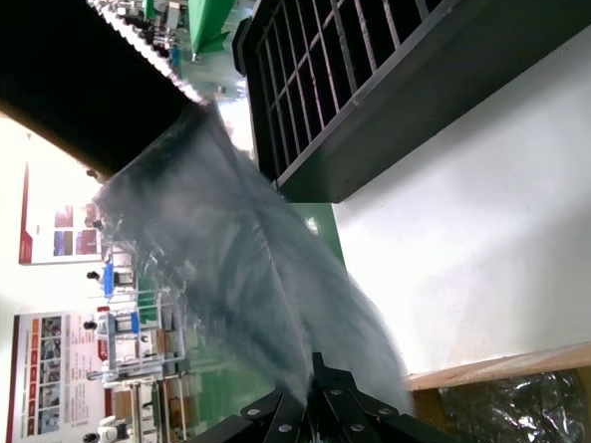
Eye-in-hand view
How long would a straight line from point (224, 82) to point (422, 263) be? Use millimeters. 3921 mm.
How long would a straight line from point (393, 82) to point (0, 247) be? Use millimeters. 7692 mm.
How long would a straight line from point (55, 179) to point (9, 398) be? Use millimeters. 3532 mm.
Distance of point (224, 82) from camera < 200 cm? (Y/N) N.
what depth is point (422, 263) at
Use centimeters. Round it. 53 cm.
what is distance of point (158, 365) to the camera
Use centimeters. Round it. 608 cm.
